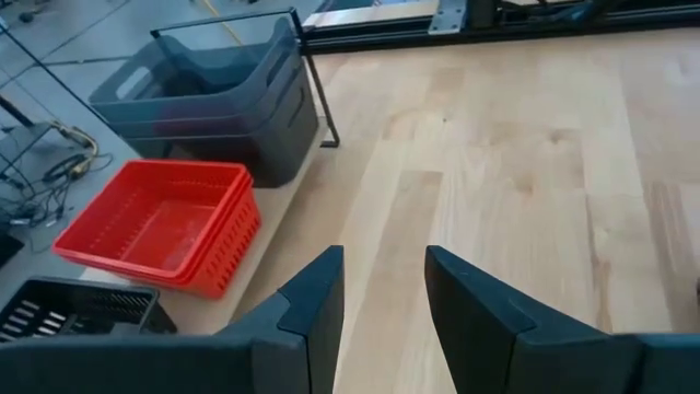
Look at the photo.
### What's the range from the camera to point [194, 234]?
37.1 centimeters

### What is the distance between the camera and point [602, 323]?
27.1 centimeters

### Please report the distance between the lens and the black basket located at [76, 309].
34.0 centimeters

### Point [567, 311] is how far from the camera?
28.3 centimeters

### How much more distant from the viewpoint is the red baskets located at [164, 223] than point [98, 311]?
6.2 centimeters

